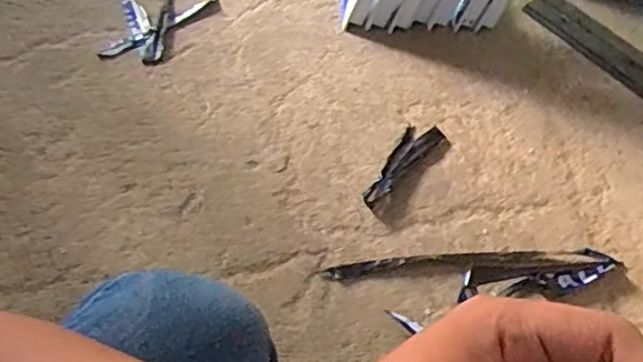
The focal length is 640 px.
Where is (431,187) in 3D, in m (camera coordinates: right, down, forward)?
(0.163, 0.009, 0.947)

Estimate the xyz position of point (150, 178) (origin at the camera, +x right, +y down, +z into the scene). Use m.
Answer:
(-0.255, -0.004, 0.960)

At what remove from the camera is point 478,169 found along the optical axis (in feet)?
3.190

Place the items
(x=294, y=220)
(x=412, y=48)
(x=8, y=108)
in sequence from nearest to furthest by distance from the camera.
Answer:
(x=294, y=220)
(x=8, y=108)
(x=412, y=48)

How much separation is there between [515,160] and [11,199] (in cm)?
74.9

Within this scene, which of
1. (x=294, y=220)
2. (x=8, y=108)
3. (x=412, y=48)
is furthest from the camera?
(x=412, y=48)

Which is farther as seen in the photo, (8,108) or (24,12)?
(24,12)

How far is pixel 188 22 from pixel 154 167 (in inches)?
12.37

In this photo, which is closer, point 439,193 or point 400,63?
point 439,193

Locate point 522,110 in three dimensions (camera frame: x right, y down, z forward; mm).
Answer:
(329, -115, 1043)

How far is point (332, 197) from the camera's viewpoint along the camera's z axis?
3.084ft

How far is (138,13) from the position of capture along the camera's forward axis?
1.160 meters

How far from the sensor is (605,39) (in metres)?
1.137

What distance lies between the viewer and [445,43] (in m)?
1.129

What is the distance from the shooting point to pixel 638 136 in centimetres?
101.0

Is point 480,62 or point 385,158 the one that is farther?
point 480,62

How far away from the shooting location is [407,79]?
107.8 cm

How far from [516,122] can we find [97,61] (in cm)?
70.3

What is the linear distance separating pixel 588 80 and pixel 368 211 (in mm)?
461

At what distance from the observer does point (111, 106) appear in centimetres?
103.4

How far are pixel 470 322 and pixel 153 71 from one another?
0.945 metres

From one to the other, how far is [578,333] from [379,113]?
834 mm

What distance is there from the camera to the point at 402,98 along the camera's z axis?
1052mm
